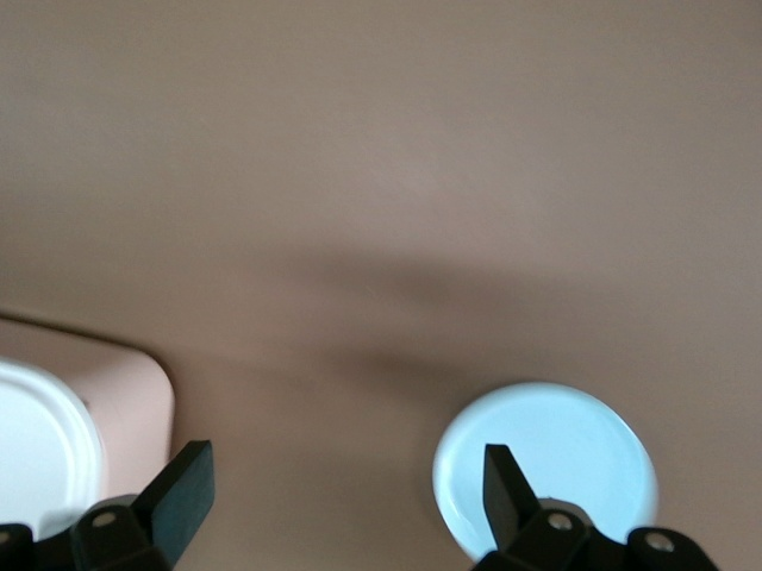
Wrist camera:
1. Would the blue plate at (584, 445) remain out ahead of the end effector after it moves 50 cm forward? Format: JSON
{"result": false}
